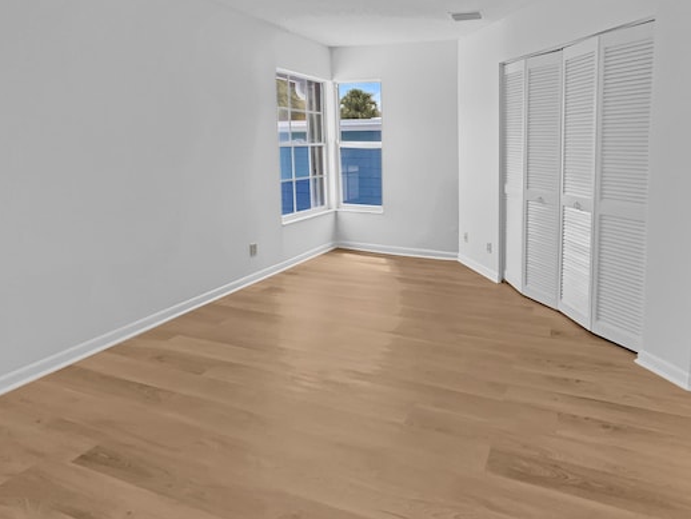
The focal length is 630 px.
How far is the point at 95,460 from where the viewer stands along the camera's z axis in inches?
102

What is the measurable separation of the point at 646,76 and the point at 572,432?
6.81 ft

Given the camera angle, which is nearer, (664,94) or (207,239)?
(664,94)

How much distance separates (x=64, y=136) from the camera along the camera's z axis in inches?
142

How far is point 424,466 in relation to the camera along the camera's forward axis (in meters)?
2.55

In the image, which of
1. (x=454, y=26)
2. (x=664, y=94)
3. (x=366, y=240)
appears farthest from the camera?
(x=366, y=240)

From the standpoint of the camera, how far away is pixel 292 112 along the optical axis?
661cm

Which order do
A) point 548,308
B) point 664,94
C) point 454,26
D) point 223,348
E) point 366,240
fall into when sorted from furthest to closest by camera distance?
point 366,240, point 454,26, point 548,308, point 223,348, point 664,94

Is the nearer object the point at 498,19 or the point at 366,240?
the point at 498,19

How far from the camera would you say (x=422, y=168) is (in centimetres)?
687

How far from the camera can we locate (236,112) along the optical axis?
5301 mm

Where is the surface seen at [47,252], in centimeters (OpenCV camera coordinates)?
(-170, -4, 353)

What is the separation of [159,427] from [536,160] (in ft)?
11.5

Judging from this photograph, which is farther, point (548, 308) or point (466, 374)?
point (548, 308)

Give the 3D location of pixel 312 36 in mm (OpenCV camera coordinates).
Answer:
(-331, -2234, 6339)

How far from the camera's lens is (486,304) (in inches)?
196

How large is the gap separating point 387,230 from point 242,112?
246cm

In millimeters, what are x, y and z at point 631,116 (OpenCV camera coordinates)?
(1674, -835, 3742)

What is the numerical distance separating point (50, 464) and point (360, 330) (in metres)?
2.28

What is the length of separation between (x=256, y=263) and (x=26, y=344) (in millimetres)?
2580

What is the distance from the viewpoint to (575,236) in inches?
175

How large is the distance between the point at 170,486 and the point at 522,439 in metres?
1.51

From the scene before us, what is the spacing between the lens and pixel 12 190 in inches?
130
